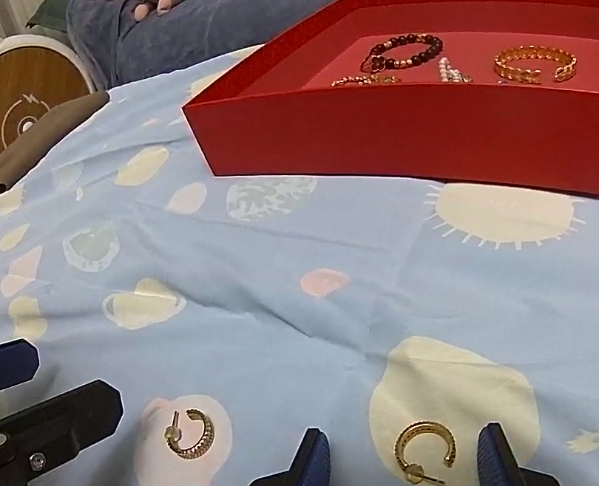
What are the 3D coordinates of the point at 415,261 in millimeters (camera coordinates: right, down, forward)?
(44, 7, 171)

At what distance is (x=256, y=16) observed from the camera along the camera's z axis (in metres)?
0.892

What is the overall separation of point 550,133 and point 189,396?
17.1 cm

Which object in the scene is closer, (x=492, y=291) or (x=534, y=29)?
(x=492, y=291)

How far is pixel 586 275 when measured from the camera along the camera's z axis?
140 mm

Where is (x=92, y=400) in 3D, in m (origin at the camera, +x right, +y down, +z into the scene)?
(-0.066, 0.044, 0.124)

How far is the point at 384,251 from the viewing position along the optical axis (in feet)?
0.589

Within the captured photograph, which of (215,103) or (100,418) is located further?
(215,103)

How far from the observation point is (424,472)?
10.9cm

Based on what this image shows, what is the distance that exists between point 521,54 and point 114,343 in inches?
12.68

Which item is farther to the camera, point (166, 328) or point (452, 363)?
point (166, 328)

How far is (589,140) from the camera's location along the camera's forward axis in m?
0.151

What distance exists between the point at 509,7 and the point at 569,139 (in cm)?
24.0

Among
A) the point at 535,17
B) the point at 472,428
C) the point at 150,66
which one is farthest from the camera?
the point at 150,66

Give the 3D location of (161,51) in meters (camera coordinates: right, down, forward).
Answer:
(-0.364, -0.486, 1.046)

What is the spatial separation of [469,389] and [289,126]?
0.153 meters

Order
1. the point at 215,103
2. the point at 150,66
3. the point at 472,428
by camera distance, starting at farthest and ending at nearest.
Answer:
the point at 150,66, the point at 215,103, the point at 472,428

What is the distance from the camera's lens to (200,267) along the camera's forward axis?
0.198m

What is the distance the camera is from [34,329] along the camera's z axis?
22.1cm

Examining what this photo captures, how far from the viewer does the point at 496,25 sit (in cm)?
33.7

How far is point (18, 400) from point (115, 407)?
0.103m

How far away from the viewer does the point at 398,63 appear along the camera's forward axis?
322 millimetres

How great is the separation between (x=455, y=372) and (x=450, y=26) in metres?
0.342
